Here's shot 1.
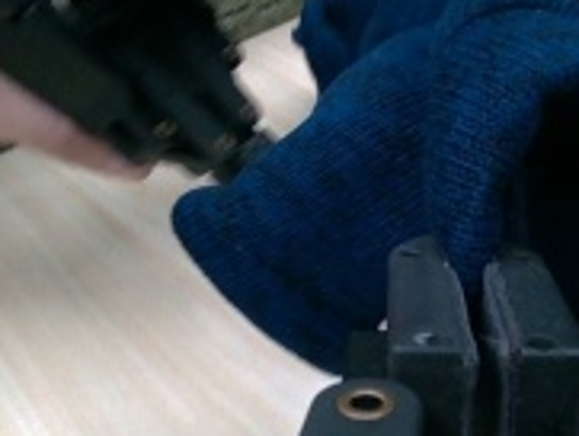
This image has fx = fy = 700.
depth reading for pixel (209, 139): 24 cm.
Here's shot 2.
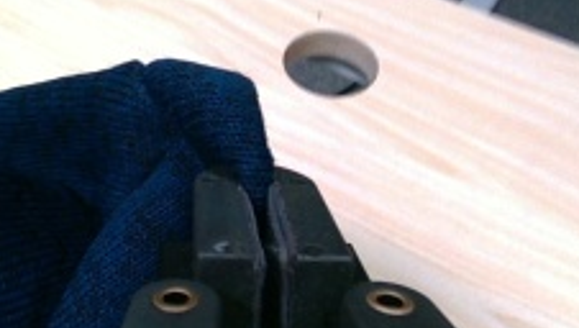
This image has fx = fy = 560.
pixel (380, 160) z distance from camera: 27 cm.
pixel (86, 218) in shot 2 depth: 16 cm.
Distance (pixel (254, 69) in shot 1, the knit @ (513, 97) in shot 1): 34 cm.
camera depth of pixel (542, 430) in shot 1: 7 cm.
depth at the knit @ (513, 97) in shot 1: 10 cm.
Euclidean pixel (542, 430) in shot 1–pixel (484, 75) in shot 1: 6 cm.
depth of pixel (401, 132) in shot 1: 14 cm.
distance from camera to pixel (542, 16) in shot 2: 141 cm.
